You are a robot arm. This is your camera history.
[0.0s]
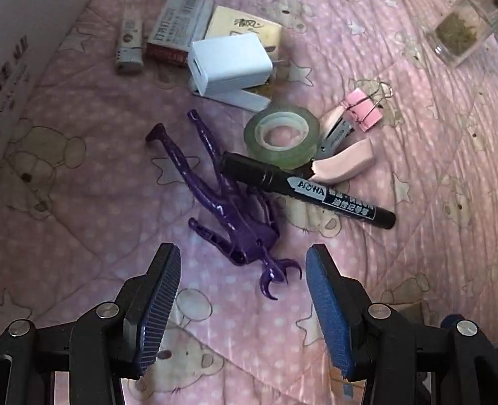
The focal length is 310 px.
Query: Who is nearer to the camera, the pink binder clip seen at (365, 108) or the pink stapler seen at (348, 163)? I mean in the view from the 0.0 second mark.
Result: the pink stapler
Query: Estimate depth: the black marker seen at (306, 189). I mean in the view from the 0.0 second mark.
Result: 0.182 metres
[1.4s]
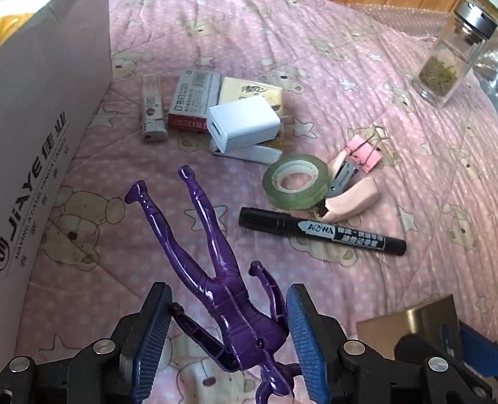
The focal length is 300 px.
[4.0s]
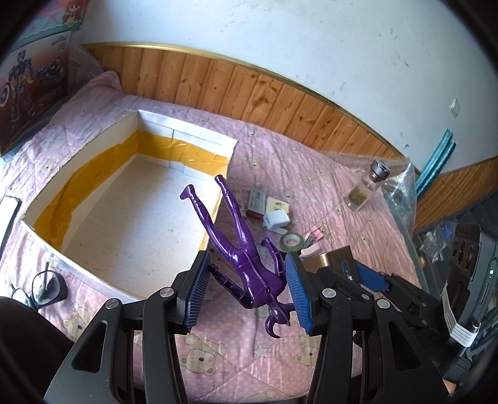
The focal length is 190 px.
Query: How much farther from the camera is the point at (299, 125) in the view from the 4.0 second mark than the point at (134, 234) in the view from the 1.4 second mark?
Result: 0.524 metres
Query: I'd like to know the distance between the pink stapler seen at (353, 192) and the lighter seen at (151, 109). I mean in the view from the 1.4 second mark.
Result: 0.172 metres
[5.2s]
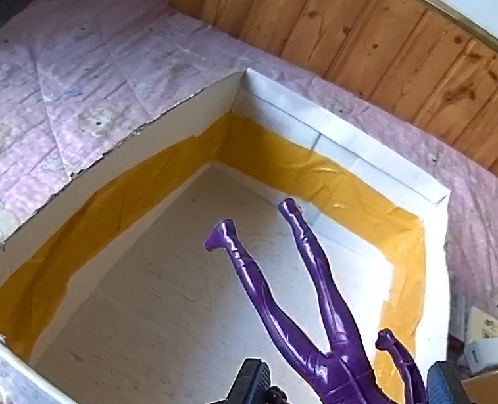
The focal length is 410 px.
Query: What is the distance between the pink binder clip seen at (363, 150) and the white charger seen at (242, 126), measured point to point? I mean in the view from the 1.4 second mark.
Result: 0.130 metres
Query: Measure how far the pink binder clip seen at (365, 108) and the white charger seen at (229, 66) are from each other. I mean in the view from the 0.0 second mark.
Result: 0.130 metres
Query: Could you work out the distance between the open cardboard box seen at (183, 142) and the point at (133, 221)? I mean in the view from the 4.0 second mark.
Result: 0.180 metres
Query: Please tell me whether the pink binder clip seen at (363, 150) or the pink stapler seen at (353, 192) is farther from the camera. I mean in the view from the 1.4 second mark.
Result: the pink binder clip
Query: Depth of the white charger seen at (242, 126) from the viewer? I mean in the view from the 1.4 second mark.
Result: 0.191 metres
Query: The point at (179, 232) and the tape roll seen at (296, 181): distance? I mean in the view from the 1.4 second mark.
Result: 0.092 metres
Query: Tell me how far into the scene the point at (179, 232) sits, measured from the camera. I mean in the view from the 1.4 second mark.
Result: 0.186 metres
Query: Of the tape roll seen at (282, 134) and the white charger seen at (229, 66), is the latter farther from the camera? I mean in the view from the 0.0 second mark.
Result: no
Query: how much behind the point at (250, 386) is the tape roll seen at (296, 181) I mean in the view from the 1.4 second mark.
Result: 0.071 metres
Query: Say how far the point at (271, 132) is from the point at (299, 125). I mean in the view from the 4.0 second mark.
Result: 0.117 metres
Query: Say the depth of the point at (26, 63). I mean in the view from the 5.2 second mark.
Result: 0.480 metres
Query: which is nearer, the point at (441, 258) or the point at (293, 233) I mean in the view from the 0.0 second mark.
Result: the point at (293, 233)
